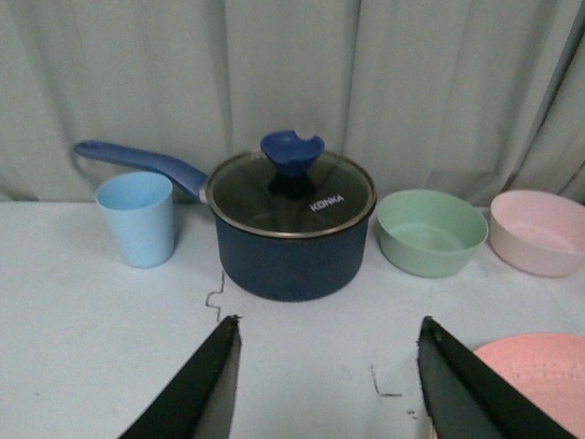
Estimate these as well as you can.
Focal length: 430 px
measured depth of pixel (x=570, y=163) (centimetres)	51.7
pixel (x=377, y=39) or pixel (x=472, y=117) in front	pixel (x=377, y=39)
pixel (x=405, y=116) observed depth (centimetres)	46.6
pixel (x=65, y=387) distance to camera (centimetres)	34.4
